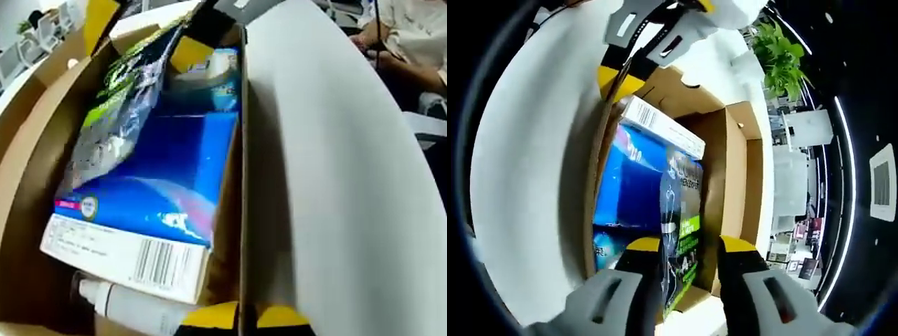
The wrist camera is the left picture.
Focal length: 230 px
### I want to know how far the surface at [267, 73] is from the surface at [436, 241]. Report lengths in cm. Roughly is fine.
roughly 27 centimetres

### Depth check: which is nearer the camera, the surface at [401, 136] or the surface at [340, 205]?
the surface at [340, 205]

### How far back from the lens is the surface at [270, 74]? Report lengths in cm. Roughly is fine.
roughly 28 centimetres

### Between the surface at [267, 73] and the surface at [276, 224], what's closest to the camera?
the surface at [276, 224]

